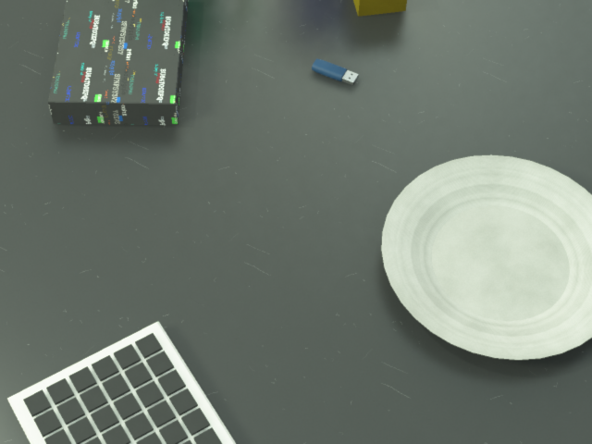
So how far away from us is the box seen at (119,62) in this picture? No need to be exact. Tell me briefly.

101 centimeters, roughly.

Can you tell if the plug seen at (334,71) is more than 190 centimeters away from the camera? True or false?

False.

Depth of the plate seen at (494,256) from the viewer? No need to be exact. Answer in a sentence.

Its depth is about 93 centimeters.

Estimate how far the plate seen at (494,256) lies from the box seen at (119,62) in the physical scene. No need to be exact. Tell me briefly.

approx 39 centimeters

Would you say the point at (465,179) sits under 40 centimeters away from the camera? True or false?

False.

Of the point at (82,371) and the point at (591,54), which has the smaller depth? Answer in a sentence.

Pretty sure it's the point at (82,371).

